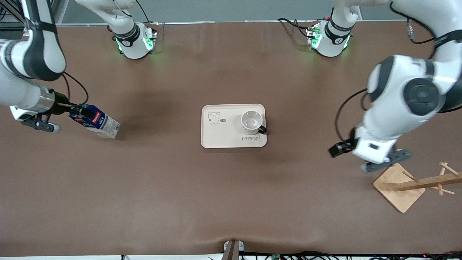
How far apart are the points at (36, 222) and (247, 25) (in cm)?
137.3
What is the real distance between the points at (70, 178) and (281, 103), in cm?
103.6
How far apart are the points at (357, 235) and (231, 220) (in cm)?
50.9
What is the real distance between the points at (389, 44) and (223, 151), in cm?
107.1
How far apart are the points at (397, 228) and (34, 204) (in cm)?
152.5
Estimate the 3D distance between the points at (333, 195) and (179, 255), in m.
0.682
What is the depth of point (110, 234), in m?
0.981
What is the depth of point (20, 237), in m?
0.983
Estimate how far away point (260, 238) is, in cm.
94.8
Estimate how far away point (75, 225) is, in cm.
99.6
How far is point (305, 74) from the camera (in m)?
1.233
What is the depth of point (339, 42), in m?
1.172
